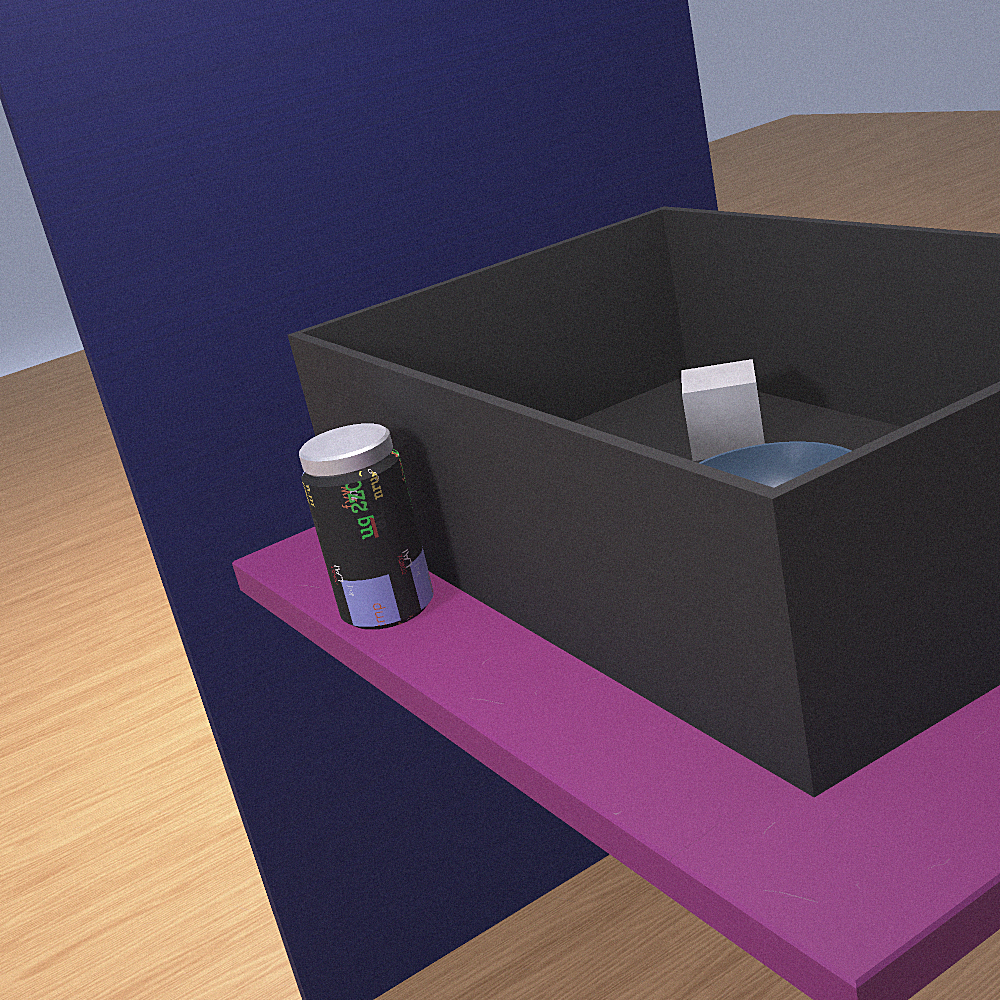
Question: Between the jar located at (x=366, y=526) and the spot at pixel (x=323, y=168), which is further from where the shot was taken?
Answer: The spot at pixel (x=323, y=168)

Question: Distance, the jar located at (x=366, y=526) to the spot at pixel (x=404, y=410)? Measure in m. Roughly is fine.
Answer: About 0.09 m

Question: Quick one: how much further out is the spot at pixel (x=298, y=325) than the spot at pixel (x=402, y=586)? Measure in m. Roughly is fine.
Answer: About 0.40 m

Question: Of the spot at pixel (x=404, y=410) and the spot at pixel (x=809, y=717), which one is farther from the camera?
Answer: The spot at pixel (x=404, y=410)

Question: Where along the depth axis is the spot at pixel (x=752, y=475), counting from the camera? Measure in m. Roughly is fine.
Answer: About 1.03 m

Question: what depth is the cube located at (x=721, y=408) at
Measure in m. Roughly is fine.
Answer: About 1.12 m

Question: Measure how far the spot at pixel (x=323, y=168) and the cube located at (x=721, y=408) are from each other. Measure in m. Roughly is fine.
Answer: About 0.49 m

